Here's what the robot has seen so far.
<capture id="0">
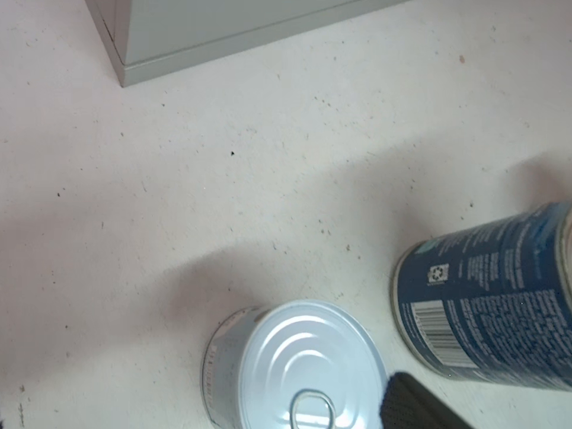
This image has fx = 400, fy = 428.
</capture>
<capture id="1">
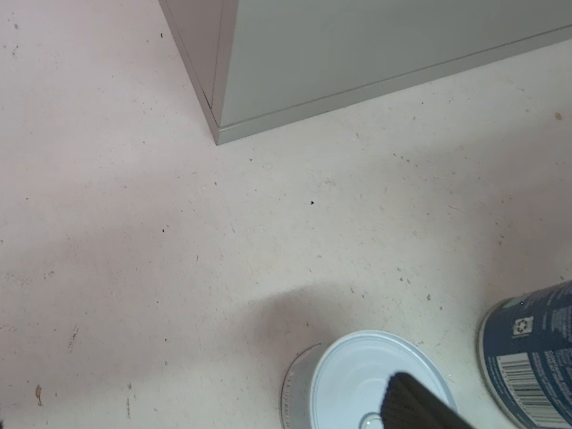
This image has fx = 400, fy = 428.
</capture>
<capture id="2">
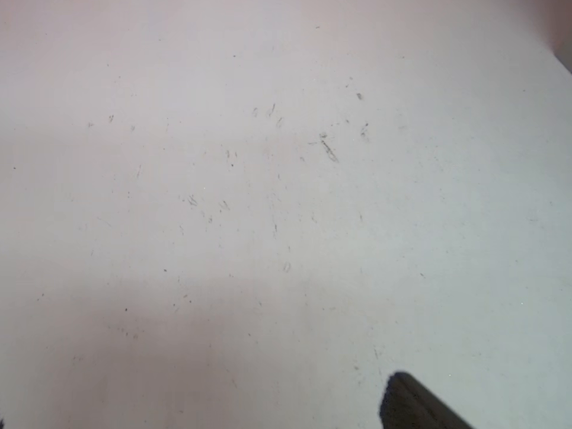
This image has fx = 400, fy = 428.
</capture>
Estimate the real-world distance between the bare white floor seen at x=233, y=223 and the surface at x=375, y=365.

The actual distance between the bare white floor seen at x=233, y=223 and the surface at x=375, y=365 is close to 3.4 inches.

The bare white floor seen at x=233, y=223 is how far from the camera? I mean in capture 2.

Judging by eye, the bare white floor seen at x=233, y=223 is 8.3 inches from the camera.

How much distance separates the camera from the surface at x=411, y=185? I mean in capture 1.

The camera is separated from the surface at x=411, y=185 by 13.9 inches.

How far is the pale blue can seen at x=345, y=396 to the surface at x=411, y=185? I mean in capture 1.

A string stretched from the pale blue can seen at x=345, y=396 to the surface at x=411, y=185 would measure 7.2 inches.

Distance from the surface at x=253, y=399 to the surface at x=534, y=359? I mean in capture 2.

Straight-line distance, the surface at x=534, y=359 to the surface at x=253, y=399: 4.5 inches.

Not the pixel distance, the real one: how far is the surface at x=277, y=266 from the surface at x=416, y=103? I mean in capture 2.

Measured in 3D, the distance from the surface at x=277, y=266 to the surface at x=416, y=103 is 5.8 inches.

